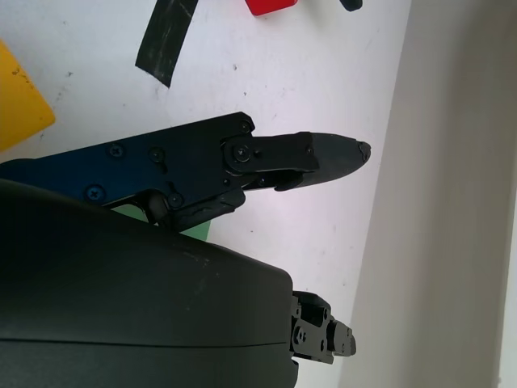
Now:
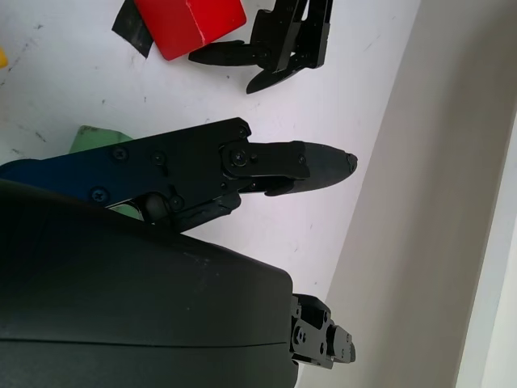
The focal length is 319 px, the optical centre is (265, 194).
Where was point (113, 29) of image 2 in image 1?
[136, 64]
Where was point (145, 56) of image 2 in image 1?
[168, 86]
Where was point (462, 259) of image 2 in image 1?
[487, 246]
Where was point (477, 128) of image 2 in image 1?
[488, 111]
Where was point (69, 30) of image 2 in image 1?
[97, 72]
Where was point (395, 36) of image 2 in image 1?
[395, 28]
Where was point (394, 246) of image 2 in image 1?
[416, 239]
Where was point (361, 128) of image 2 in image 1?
[371, 124]
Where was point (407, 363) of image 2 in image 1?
[442, 356]
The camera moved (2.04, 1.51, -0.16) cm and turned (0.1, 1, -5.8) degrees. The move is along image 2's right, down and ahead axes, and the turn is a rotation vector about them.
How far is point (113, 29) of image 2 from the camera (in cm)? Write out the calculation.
Match in image 1: (136, 64)
Lens distortion: small
Corrected for the turn = (136, 64) rotated by (-0.1, -1, 5.8) degrees = (143, 51)
Parallax in x = 143 - 113 = 30 px
Pixels from centre = 143 - 265 = -122 px
Depth = (focal length * move right - pixels from centre * move ahead) / parallax = (319 * 2.04 - (-122) * (-0.16)) / 30 = (650.76 - 19.52) / 30 = 631.24 / 30 = 21.0 cm
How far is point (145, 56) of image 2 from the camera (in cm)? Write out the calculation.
Match in image 1: (168, 86)
Lens distortion: small
Corrected for the turn = (168, 86) rotated by (-0.1, -1, 5.8) degrees = (173, 76)
Parallax in x = 173 - 145 = 28 px
Pixels from centre = 173 - 265 = -92 px
Depth = (focal length * move right - pixels from centre * move ahead) / parallax = (319 * 2.04 - (-92) * (-0.16)) / 28 = (650.76 - 14.72) / 28 = 636.04 / 28 = 22.7 cm
